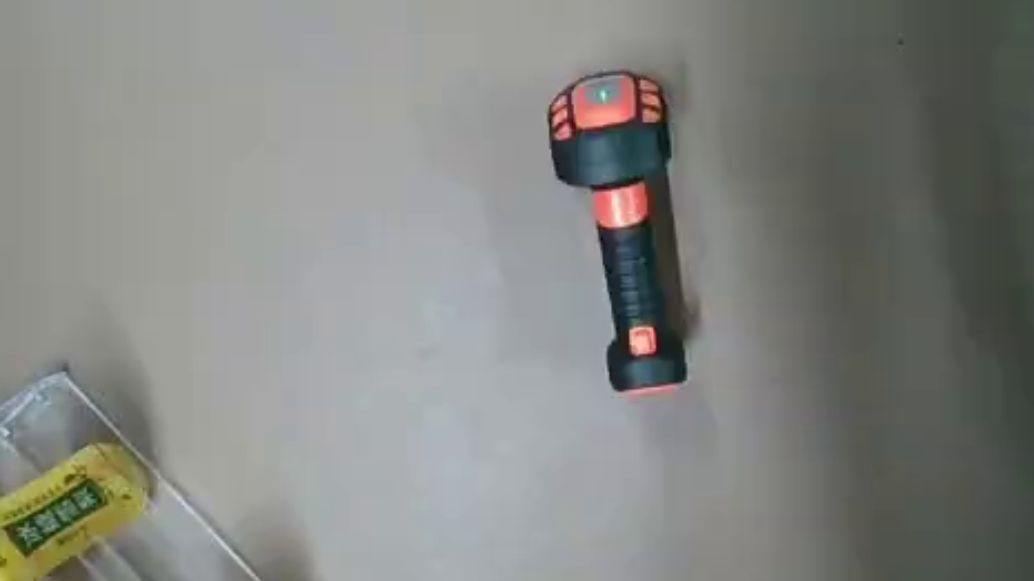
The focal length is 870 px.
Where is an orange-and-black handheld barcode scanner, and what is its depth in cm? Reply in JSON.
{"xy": [610, 139], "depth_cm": 49.9}
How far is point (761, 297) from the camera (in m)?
0.57
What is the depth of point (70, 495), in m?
0.58
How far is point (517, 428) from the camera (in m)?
0.61
